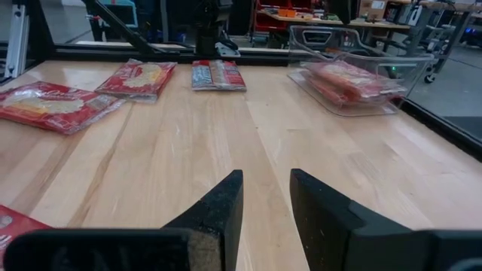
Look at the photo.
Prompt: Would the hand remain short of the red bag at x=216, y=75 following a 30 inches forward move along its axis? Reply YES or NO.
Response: NO

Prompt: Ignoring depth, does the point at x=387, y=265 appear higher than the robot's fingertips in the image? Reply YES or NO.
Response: NO.

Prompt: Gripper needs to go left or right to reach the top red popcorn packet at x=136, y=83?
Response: Left!

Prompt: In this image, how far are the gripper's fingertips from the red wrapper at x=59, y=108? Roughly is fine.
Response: It measures 35 centimeters.

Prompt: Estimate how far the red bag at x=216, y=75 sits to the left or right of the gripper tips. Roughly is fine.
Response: Roughly 6 centimeters left for the red bag at x=216, y=75.

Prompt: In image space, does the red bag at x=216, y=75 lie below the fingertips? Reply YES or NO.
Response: NO.

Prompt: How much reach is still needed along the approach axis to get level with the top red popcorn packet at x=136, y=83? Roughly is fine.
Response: Close to 34 centimeters.

